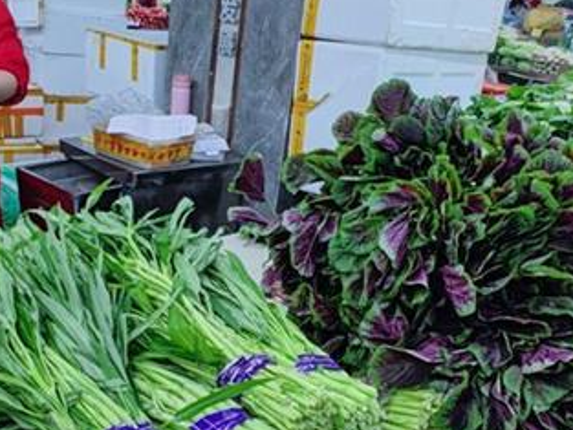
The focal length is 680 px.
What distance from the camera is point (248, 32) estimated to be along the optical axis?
14.6 feet

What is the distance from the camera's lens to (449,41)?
4.10 m

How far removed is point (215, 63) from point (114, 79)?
1067mm

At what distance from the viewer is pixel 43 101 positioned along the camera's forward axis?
211 inches

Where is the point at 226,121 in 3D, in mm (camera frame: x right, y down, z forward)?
(-423, -631, 4665)

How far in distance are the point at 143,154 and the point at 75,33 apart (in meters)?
2.99

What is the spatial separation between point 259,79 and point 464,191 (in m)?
3.29

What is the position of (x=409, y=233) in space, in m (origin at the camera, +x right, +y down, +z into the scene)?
(0.22, 0.03, 1.23)

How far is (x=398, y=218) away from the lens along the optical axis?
4.09ft

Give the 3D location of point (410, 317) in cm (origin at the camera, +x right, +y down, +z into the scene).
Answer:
(23, 19, 126)

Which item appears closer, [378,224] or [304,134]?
[378,224]

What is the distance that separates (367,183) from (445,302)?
0.29 m

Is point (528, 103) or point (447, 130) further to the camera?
point (528, 103)

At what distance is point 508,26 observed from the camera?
11.7 m

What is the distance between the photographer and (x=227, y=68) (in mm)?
4588

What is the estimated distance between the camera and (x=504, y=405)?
1155 millimetres

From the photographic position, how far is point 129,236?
3.89ft

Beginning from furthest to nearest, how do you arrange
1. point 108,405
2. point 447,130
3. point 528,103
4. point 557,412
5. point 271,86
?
point 271,86, point 528,103, point 447,130, point 557,412, point 108,405

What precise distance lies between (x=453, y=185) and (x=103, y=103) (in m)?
3.01

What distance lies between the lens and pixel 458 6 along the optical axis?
4.06 m

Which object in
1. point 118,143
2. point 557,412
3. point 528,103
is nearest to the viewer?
point 557,412

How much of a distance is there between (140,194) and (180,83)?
1.45 meters
